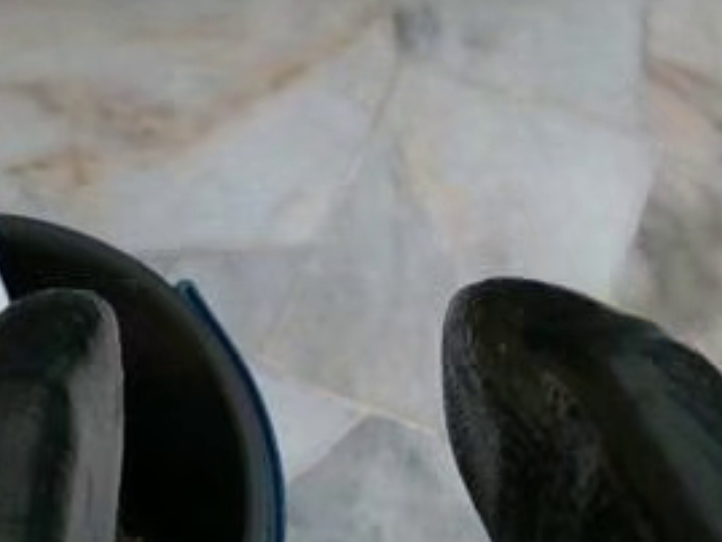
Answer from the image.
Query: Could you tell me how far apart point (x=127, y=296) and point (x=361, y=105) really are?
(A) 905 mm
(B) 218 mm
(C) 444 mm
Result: C
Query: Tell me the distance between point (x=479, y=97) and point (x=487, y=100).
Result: 7 mm
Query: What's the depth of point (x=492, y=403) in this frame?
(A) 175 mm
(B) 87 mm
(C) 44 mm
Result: B
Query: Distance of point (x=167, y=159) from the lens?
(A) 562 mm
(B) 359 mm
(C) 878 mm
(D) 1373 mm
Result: C
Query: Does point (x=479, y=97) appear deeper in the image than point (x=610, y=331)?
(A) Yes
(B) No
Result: A
